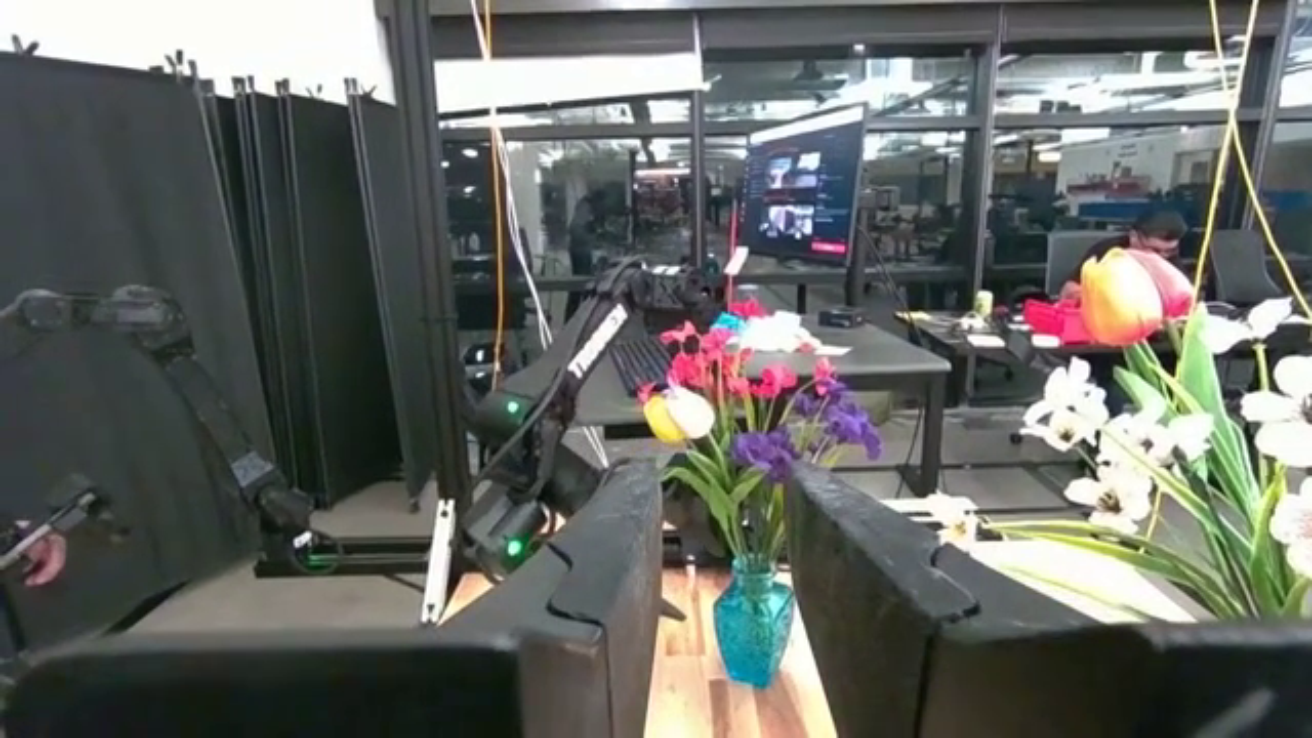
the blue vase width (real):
3.0 in.
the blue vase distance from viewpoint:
25.8 in.
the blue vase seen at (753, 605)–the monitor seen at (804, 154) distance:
41.7 in.
